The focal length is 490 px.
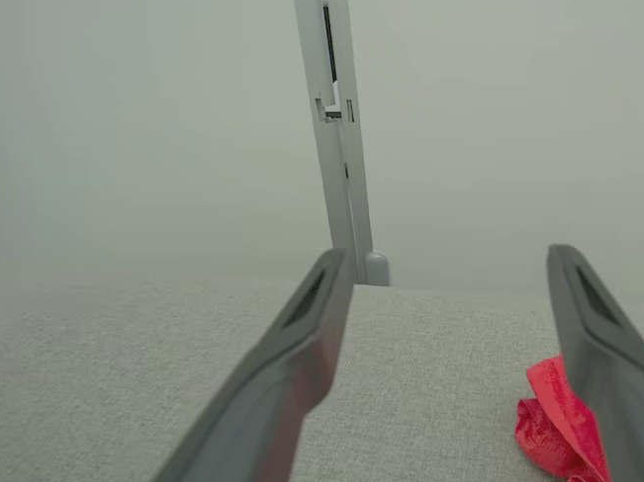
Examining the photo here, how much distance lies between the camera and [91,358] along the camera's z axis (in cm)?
45.9

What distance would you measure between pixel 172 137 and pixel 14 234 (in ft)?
1.537

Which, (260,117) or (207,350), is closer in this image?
(207,350)

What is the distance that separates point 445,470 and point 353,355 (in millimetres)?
132

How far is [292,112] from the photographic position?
80.7 centimetres

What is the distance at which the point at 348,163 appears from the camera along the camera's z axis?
80.5 cm

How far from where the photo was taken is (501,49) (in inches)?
24.98

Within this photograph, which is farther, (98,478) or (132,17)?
(132,17)

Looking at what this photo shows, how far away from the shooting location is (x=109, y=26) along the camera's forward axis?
859 millimetres

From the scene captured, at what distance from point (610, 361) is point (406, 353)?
0.331m

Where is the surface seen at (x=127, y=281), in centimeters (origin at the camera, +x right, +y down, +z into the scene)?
(-21.1, 4.5, 60.2)

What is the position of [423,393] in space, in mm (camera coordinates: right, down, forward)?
(73, 110, 347)

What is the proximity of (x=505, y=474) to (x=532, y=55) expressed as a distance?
0.554m

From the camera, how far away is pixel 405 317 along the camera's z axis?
17.58 inches

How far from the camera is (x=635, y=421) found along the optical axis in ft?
0.205

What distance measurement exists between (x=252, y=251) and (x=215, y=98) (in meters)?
0.279

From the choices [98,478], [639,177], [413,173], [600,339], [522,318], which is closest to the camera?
[600,339]

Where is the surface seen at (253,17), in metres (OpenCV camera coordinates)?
(-0.101, -0.340, 0.763)

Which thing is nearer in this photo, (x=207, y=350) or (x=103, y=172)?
(x=207, y=350)

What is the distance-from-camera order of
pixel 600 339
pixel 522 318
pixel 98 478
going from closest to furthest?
pixel 600 339, pixel 98 478, pixel 522 318

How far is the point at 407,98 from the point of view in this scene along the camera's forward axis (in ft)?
2.356

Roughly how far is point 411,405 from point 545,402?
100 mm

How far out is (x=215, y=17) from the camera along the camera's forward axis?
2.580 ft
